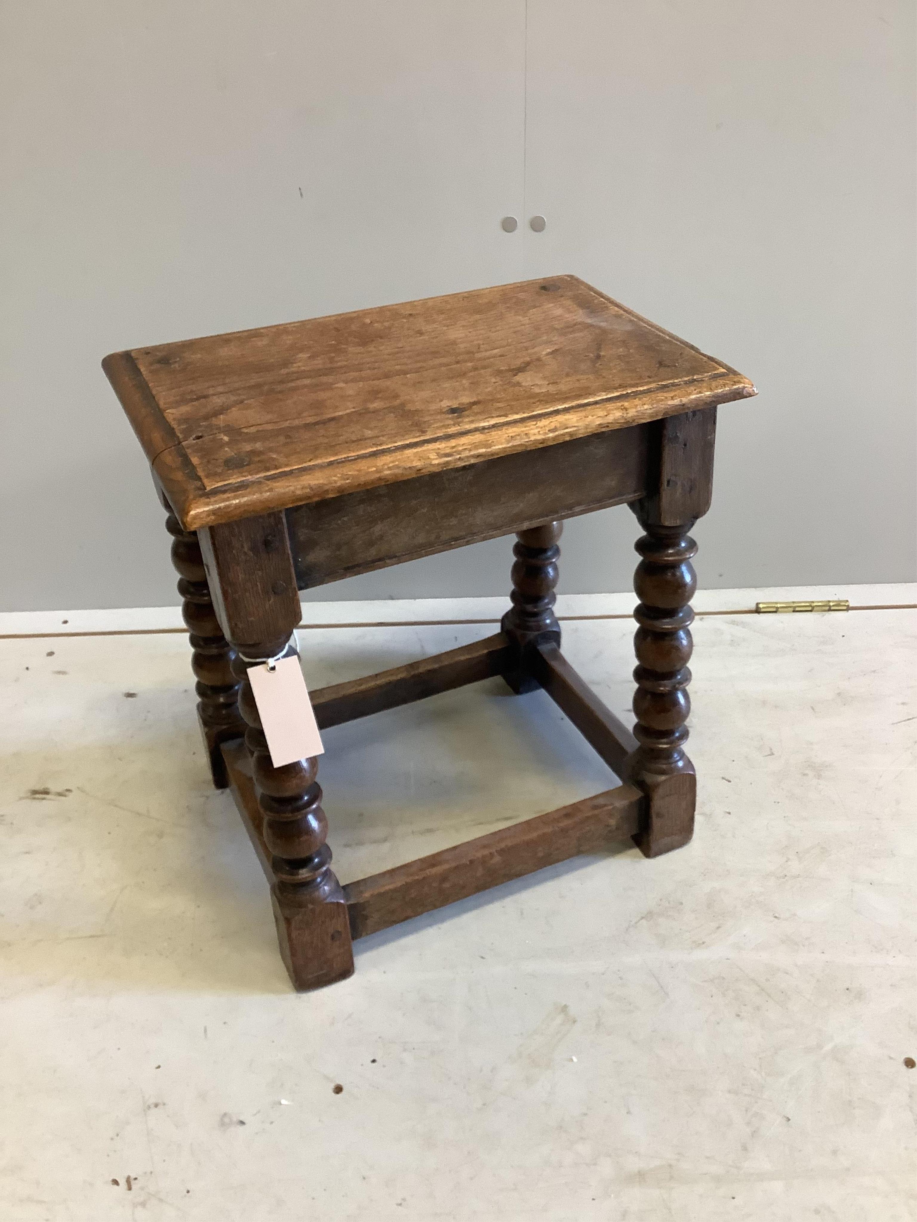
The wooden stretcher rail at pixel x=490, y=860 appears at a camera distance of 1.3 m.
The turned bobbin leg at pixel x=289, y=785 has a depth from the camera of 1.2 m.
Looking at the rectangular wooden top and the spot at x=869, y=297, what sits nearer the lens is the rectangular wooden top.
The turned bobbin leg at pixel x=289, y=785 lies at a distance from the wooden stretcher rail at pixel x=490, y=860 of about 0.2 m.
Measured from the camera, the white paper tag is 1.1 m away.
The actual distance between the spot at x=694, y=88 and the rectangular wooden top at pixel x=401, y=393 is close to 0.5 m.
